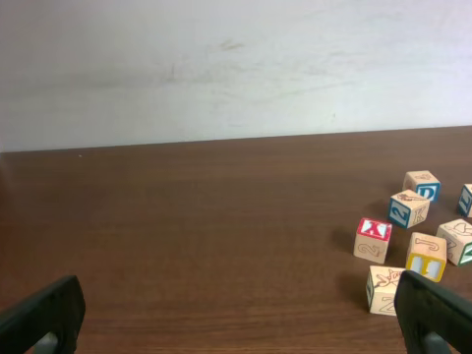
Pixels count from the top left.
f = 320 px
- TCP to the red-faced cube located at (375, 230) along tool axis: 20 cm
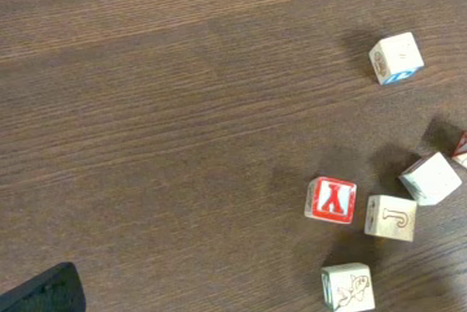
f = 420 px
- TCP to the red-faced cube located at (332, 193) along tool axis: 19 cm
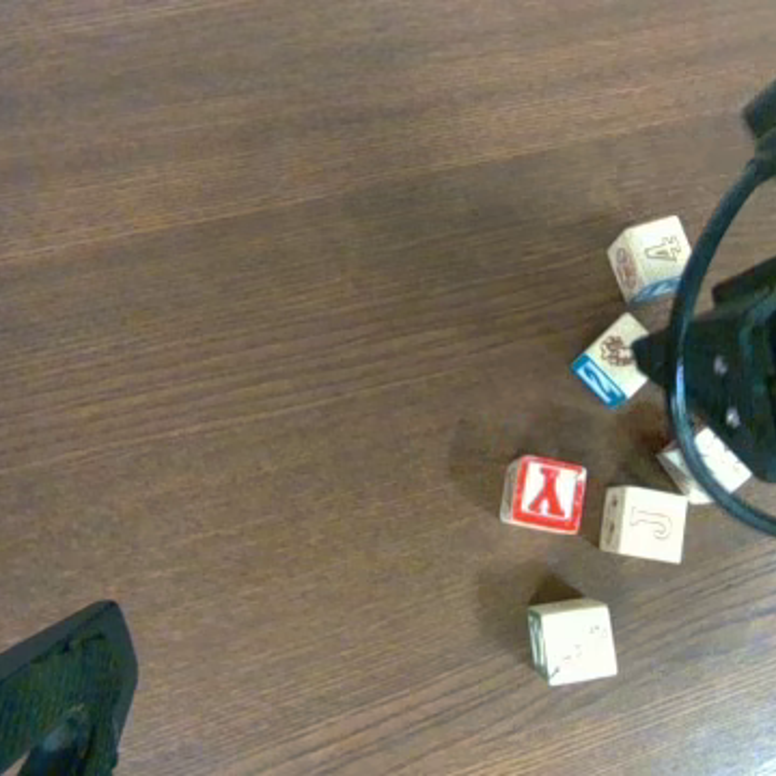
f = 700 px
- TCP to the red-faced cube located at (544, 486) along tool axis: 19 cm
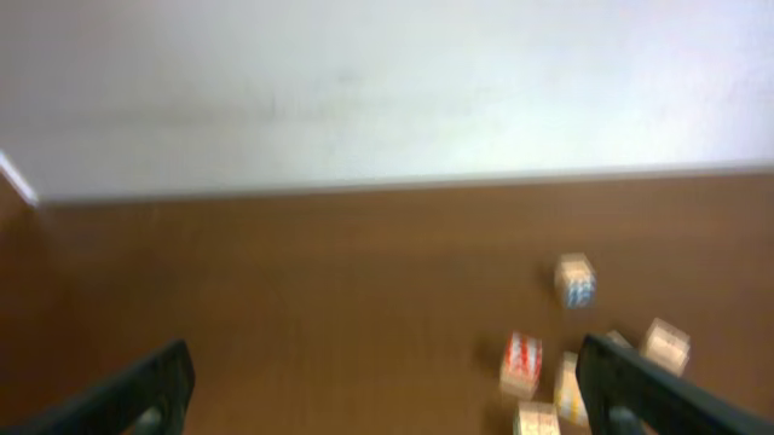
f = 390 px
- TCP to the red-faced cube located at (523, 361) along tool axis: 19 cm
